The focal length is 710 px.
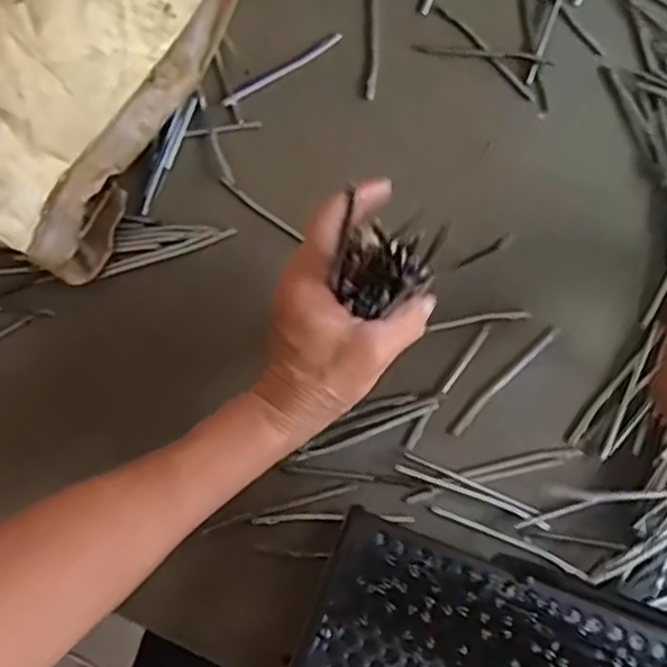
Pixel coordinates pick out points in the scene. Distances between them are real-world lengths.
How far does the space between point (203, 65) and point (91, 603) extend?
367 millimetres

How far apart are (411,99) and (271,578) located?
0.361 m

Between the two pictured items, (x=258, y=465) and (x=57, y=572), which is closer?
(x=57, y=572)

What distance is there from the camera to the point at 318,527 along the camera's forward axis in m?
0.466

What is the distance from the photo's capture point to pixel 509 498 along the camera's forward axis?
0.463 metres

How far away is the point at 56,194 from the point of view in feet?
1.594

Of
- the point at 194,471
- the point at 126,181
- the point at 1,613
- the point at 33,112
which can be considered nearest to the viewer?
the point at 1,613

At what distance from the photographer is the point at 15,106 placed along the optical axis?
45.1 cm

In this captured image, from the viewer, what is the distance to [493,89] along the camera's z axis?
54.2cm

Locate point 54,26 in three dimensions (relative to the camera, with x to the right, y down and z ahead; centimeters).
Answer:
(-17.3, -19.1, 44.1)

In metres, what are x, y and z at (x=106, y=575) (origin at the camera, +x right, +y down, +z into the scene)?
(-0.112, 0.119, 0.349)

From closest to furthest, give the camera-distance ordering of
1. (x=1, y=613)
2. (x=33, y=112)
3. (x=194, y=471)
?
(x=1, y=613) → (x=194, y=471) → (x=33, y=112)

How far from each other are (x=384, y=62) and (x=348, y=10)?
53 mm

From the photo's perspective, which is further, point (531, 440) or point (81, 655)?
point (81, 655)

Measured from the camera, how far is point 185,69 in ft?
1.668

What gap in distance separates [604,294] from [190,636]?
1.190 ft

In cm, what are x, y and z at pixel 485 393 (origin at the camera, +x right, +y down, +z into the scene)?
(10.5, 4.1, 48.8)

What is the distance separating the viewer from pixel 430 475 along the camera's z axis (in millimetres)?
470

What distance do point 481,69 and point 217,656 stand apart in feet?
1.496

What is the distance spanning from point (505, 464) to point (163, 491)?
231 mm

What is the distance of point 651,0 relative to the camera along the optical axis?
0.550m

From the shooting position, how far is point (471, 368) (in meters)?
0.491
